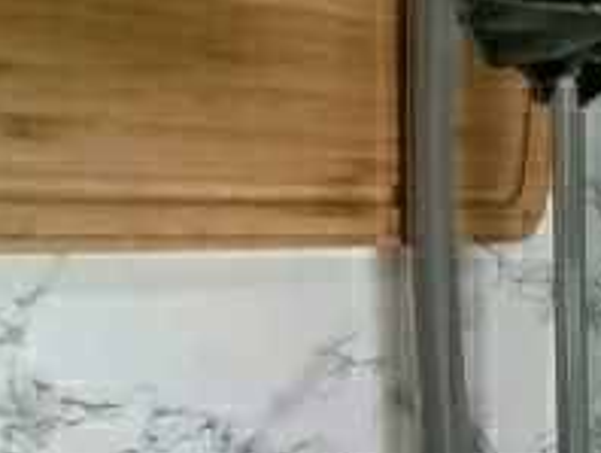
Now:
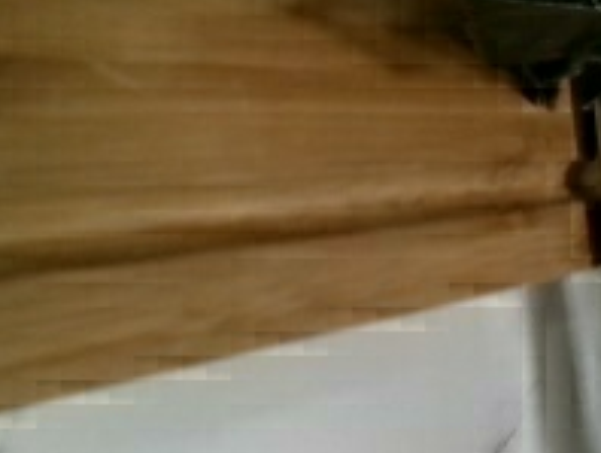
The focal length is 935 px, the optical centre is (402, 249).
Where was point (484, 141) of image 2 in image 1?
[324, 166]
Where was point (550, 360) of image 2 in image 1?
[391, 299]
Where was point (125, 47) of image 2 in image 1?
[116, 113]
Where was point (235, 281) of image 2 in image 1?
[156, 218]
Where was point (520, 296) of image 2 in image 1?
[371, 258]
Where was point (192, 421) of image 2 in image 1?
[144, 285]
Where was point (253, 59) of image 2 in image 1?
[181, 119]
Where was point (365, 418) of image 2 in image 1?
[247, 304]
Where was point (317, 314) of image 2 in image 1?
[199, 240]
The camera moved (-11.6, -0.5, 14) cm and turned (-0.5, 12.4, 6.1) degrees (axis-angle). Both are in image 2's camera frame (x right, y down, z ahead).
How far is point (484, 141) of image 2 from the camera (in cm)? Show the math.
In image 1: (324, 166)
Lens distortion: small
Corrected for the turn = (324, 166) rotated by (0.5, -12.4, -6.1) degrees = (104, 174)
Shift in x = 104 - 484 = -380 px
Pixels from centre = 104 - 402 = -298 px
Depth = (focal length · move right - pixels from centre · move ahead) / shift = (935 · (-11.6) - (-298) · 14) / (-380) = (-10846 - (-4172)) / (-380) = -6674 / (-380) = 17.6 cm
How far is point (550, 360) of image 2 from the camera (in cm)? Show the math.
In image 1: (391, 299)
Lens distortion: small
Corrected for the turn = (391, 299) rotated by (0.5, -12.4, -6.1) degrees = (190, 304)
Shift in x = 190 - 550 = -360 px
Pixels from centre = 190 - 402 = -212 px
Depth = (focal length · move right - pixels from centre · move ahead) / shift = (935 · (-11.6) - (-212) · 14) / (-360) = (-10846 - (-2968)) / (-360) = -7878 / (-360) = 21.9 cm
